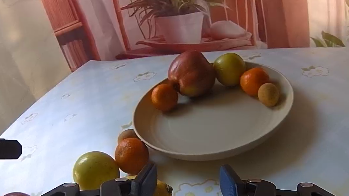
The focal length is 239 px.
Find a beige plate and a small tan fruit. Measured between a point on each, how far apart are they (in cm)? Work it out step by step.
Beige plate: at (217, 137), depth ≈ 25.8 cm
Small tan fruit: at (268, 94), depth ≈ 26.6 cm
Difference across the image ≈ 7.8 cm
Depth difference = 26.6 - 25.8 = 0.8 cm
Straight-line distance = √(difference across the image² + depth difference²) = √(7.8² + 0.8²) = 7.8 cm
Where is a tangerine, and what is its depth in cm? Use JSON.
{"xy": [131, 155], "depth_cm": 22.9}
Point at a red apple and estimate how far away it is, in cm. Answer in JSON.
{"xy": [192, 75], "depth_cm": 30.4}
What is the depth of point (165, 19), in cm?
60.1
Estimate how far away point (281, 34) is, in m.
0.526
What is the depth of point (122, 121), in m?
0.337
